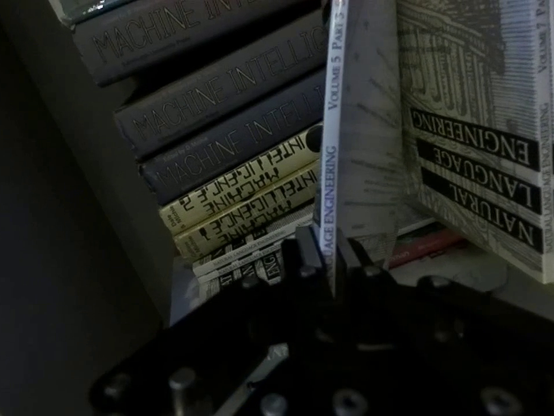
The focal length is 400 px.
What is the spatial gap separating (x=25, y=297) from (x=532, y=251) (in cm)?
31.5

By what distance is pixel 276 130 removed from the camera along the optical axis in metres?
0.328

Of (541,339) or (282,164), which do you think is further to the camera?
(282,164)

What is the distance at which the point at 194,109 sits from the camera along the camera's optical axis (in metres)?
0.305

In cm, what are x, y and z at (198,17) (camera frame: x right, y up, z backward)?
(-5.6, 13.6, -27.8)

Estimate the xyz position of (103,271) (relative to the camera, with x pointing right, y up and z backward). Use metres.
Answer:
(-0.190, -0.069, -0.417)

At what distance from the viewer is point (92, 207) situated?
0.451 m

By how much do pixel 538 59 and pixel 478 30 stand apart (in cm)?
3.1

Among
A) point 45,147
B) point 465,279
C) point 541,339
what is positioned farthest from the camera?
point 45,147

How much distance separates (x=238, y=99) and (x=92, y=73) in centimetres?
11.0

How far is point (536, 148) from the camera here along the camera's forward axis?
0.561 ft

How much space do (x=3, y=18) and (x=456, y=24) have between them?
43.6cm

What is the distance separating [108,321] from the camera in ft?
1.268

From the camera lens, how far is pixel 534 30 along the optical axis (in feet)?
0.498

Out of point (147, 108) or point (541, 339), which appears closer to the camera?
point (541, 339)

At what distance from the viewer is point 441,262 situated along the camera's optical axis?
0.326 meters

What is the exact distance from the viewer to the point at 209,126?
31.9cm
